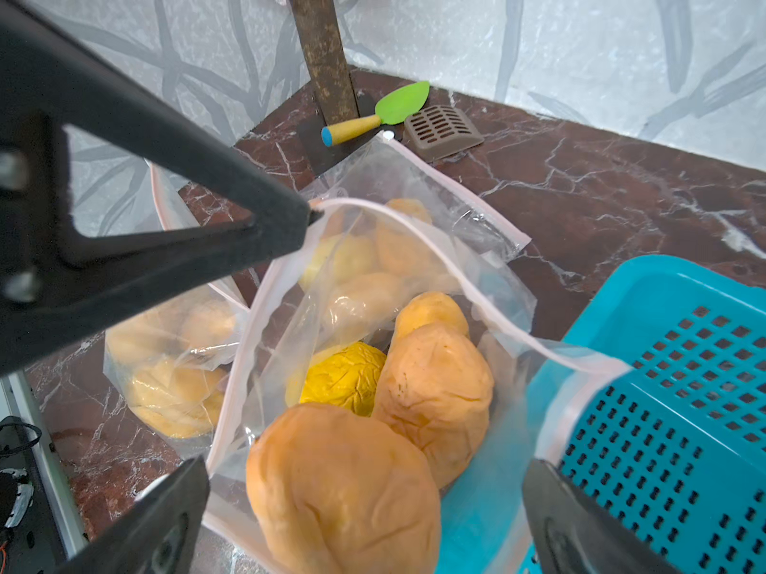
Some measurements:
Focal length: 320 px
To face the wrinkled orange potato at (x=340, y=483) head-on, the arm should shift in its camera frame down.
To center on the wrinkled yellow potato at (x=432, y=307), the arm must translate right.
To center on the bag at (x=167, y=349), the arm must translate left.
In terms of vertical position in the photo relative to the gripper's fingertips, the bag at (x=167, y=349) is further up.
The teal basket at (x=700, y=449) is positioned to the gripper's right.
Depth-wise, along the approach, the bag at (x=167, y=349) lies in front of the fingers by 14.4 centimetres.
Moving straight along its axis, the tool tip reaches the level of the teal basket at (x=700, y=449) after 10.9 centimetres.
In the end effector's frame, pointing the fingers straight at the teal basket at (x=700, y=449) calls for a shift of 25.7 centimetres to the right and 12.4 centimetres down.
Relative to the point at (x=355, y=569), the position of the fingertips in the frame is higher.
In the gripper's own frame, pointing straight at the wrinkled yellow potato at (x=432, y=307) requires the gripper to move down.
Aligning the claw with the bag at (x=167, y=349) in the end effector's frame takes 15.6 centimetres to the left and 6.6 centimetres down.
